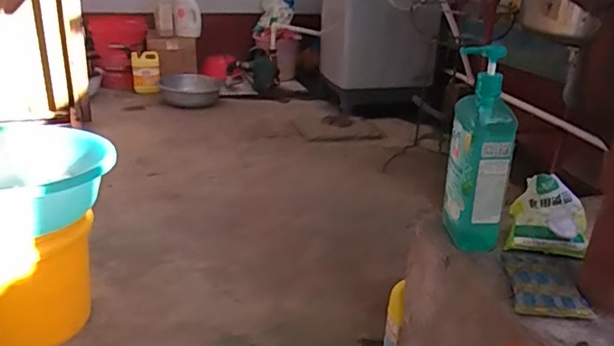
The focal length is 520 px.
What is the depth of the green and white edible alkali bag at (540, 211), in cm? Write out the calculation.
Endpoints: (545, 173), (545, 253)
Real size ≈ 11.5 cm
Size in pixels = 253 - 173 = 80 px
Depth = focal length · real size / size in pixels = 520 · 11.5 / 80 = 74.8 cm
